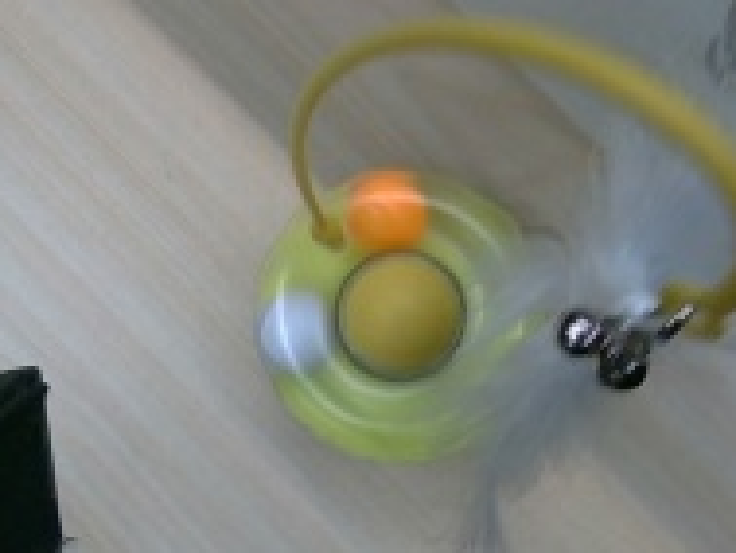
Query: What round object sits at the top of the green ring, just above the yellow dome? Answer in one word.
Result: Ball
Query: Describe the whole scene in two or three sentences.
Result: A round green toy-like object with a yellow centre rests on a pale surface with a wood-like grain, with an orange ball and a whitish ball in its track. A curved yellow arm arches from it to the right, where shiny metal bells and wispy pale strands hang. A dark object is partly visible at the lower left edge, and the image is blurry.
Query: Distance of the yellow toy at [403, 340] from the lens? Say it as you would aloud.
Result: twenty-three centimetres
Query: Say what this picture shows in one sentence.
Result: A blurry close-up shows what looks like a round green cat toy with balls in its track, a yellow dome in the middle and a curved yellow arm holding small bells and pale feathery material.
